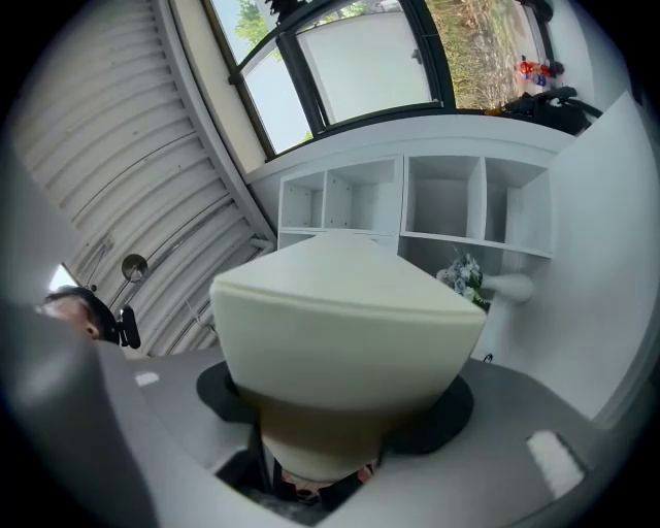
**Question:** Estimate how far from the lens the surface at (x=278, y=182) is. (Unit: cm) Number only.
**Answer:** 110.3

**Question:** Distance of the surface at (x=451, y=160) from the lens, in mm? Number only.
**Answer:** 365

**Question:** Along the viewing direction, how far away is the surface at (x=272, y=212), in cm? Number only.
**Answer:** 145.5

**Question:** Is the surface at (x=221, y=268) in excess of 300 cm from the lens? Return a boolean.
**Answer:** False

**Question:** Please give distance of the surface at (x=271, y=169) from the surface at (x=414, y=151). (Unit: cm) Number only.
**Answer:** 101.8

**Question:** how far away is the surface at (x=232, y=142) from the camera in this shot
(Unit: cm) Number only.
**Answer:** 101.2

